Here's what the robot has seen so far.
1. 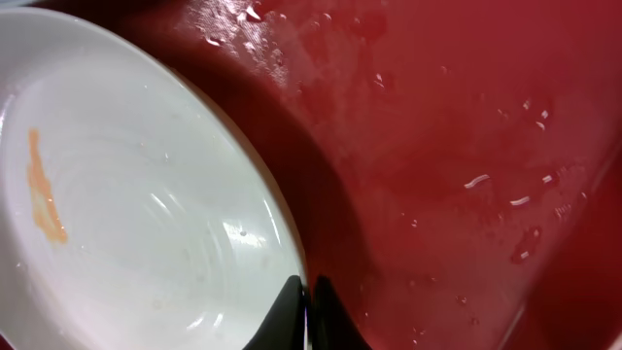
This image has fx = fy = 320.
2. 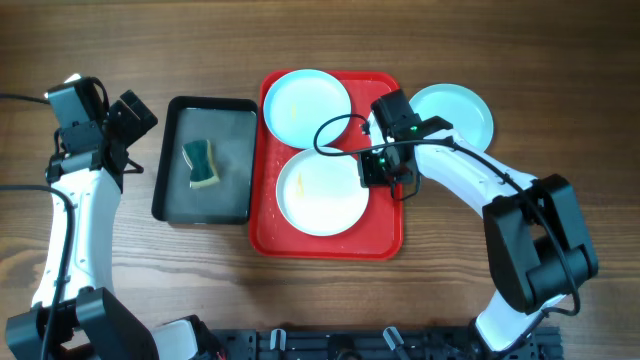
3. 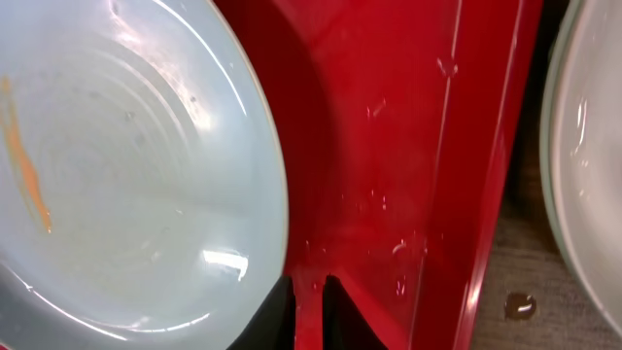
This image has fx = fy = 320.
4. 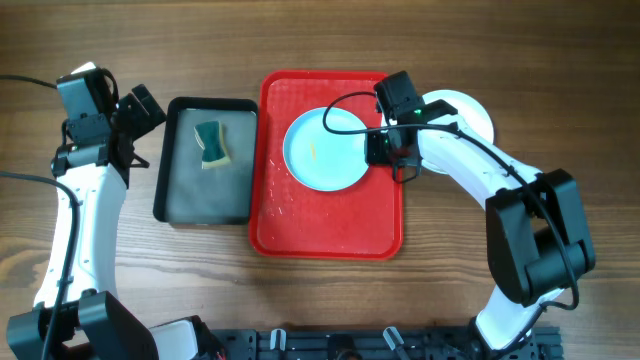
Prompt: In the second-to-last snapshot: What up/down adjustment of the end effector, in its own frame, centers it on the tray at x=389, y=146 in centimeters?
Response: Offset is 3.6 cm up.

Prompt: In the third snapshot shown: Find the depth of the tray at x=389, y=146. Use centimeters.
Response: About 10.5 cm from the camera.

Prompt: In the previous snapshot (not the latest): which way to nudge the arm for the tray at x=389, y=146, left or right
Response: Right, as far as I can tell.

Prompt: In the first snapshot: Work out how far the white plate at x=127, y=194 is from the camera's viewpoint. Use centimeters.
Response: Its depth is about 12.1 cm.

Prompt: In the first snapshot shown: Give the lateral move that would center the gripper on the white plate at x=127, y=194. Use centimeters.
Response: It comes to 7.0 cm left.

